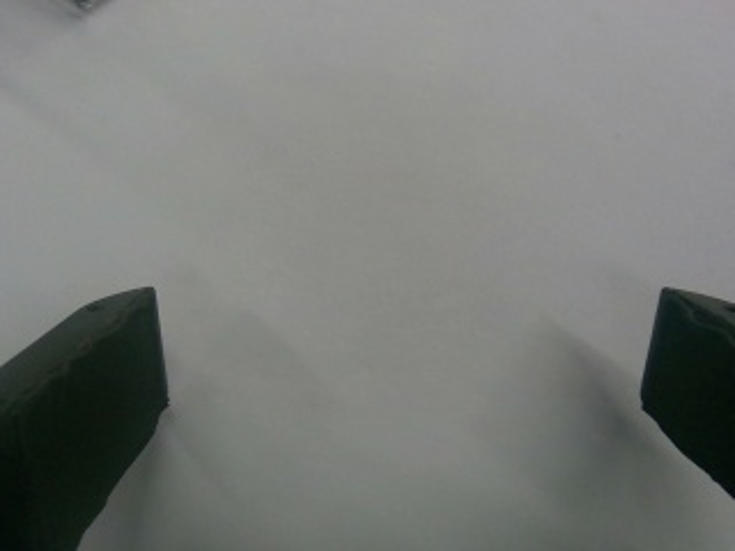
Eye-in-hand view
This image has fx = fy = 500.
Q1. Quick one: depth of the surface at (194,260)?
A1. 11.3 centimetres

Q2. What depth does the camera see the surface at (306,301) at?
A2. 11.1 centimetres

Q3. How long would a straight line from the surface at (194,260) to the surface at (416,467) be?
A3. 6.6 centimetres

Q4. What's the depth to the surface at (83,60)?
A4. 13.5 centimetres

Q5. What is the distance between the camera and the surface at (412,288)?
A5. 11.3 centimetres

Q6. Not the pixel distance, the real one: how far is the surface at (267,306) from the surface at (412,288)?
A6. 3.3 centimetres

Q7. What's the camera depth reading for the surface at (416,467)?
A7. 9.8 centimetres

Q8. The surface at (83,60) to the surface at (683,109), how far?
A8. 16.7 centimetres

